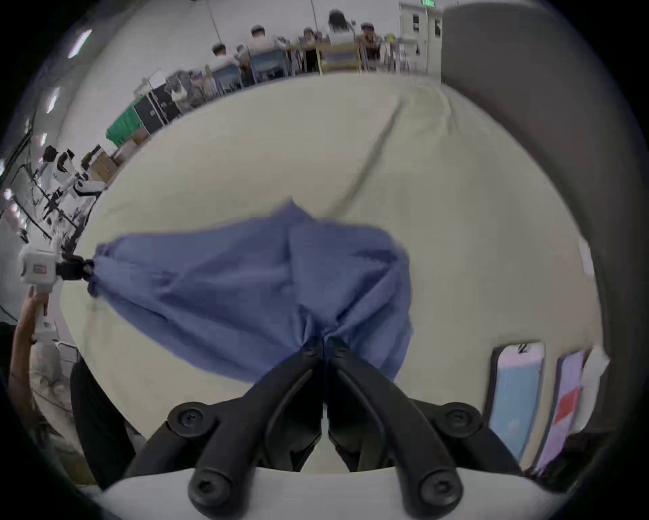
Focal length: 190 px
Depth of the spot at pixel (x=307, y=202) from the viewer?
About 23 cm
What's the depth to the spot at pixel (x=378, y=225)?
About 20 cm
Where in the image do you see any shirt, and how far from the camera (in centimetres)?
(x=245, y=288), 15 cm
